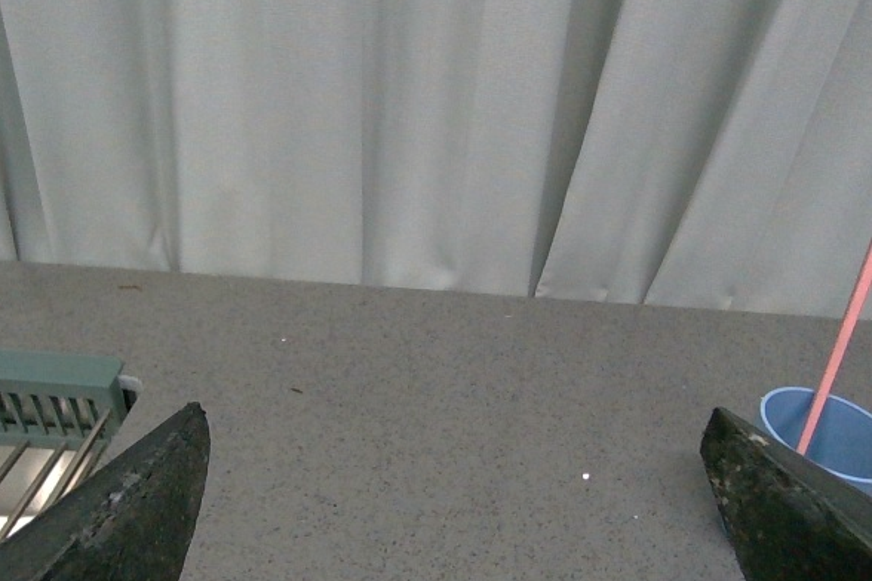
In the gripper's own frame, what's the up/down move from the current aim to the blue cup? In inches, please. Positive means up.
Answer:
-8.1
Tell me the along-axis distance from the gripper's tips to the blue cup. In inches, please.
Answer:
8.6
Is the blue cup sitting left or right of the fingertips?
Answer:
right
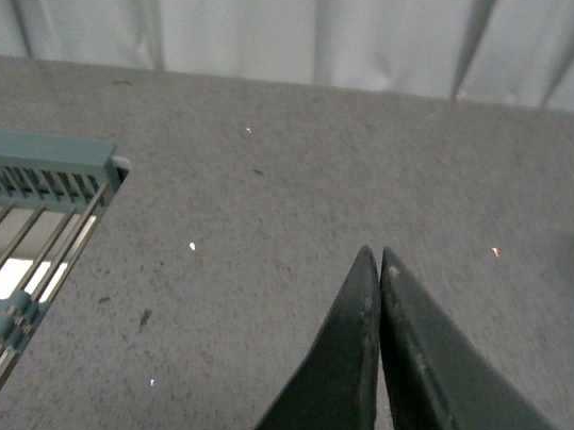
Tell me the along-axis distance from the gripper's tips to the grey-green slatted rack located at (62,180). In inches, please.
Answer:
11.8
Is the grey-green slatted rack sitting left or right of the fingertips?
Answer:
left
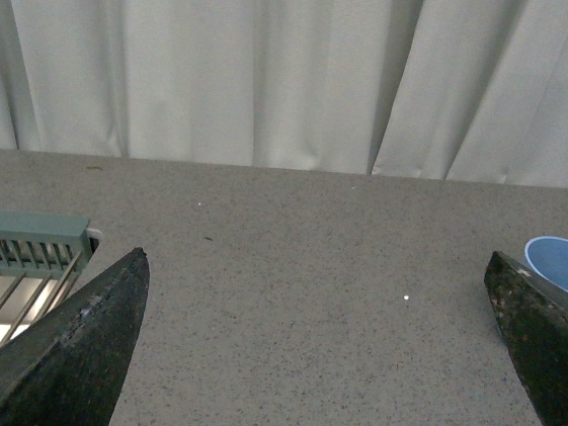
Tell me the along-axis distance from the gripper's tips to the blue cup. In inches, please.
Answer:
9.1
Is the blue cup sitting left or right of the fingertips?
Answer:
right
